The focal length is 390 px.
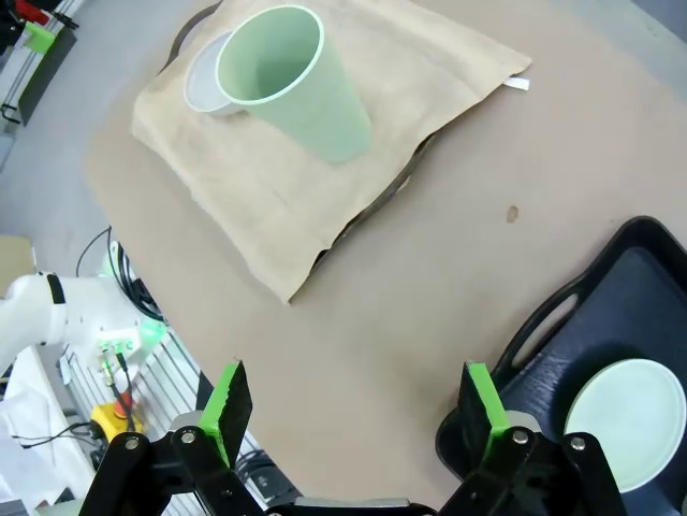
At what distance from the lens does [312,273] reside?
0.39m

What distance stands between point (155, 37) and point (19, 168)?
67.92 inches

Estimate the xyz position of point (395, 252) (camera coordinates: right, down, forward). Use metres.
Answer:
(0.047, -0.017, 0.365)

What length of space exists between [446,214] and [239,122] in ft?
0.87

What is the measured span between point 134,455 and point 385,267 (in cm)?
30.3

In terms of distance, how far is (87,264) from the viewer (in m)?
1.79

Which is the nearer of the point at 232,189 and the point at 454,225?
the point at 454,225

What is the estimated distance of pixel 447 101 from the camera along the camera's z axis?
33.4cm

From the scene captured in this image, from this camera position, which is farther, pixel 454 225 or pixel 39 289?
pixel 39 289

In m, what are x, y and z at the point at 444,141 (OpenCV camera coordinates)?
(0.096, -0.125, 0.356)

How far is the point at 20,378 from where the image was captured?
2.411 feet

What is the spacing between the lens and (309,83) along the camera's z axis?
9.21 inches

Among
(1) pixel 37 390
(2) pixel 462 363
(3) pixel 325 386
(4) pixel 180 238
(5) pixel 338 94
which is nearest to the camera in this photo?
(5) pixel 338 94

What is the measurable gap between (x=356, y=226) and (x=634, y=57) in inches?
14.42

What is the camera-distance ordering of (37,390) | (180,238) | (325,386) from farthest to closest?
(37,390) > (180,238) > (325,386)

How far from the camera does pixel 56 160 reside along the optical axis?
204.6 centimetres

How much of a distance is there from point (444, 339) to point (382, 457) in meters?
0.13

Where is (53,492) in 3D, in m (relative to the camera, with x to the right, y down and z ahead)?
(-0.726, 0.550, 0.646)

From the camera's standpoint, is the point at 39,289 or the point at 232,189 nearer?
the point at 232,189

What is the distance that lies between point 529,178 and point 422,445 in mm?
270

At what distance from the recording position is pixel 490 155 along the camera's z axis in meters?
0.34

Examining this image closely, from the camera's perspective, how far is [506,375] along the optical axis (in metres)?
0.31

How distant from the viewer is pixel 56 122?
2.12 metres
